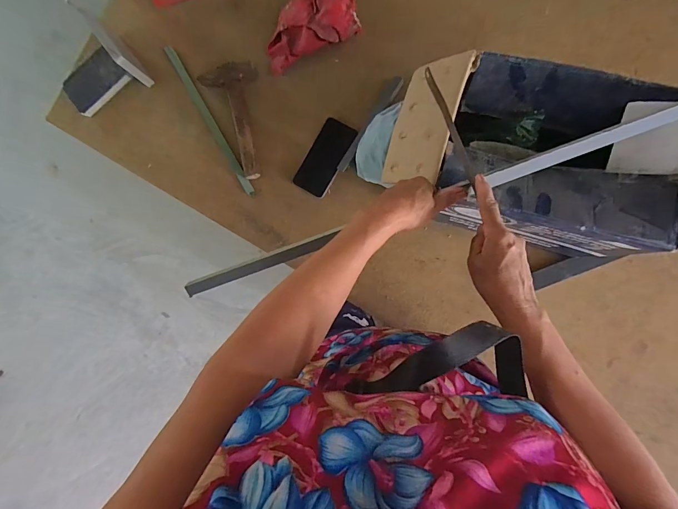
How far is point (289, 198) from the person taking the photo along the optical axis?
72.9 centimetres

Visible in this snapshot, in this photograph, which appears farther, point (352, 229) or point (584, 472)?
point (352, 229)

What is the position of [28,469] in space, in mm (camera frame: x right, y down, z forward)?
(-1246, 862, 1405)

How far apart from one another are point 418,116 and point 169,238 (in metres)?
1.055

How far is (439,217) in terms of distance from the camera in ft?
2.251

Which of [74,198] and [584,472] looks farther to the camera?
[74,198]

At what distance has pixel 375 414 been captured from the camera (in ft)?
0.794

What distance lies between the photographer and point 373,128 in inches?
25.32

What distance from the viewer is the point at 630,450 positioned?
0.302 m

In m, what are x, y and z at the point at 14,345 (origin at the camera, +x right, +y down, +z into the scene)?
(-1.203, 0.339, 1.297)

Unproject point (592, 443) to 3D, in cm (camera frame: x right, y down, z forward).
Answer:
(22.5, 16.7, 31.1)

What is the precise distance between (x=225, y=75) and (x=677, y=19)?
0.835m

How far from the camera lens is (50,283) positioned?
1321 millimetres

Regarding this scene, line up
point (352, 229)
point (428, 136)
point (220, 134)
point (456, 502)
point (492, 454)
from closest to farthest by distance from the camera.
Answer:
point (456, 502) → point (492, 454) → point (352, 229) → point (428, 136) → point (220, 134)

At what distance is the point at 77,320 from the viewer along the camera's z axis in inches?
51.21

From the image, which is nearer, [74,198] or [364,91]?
[364,91]

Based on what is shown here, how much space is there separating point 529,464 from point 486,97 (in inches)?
18.41

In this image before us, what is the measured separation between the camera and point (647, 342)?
0.625 m

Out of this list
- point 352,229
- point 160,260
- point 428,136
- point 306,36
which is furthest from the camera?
point 160,260

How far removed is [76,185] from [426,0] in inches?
53.89

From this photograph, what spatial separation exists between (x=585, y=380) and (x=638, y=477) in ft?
0.263

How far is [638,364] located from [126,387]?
158.0cm

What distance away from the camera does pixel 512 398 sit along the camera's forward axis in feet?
0.838
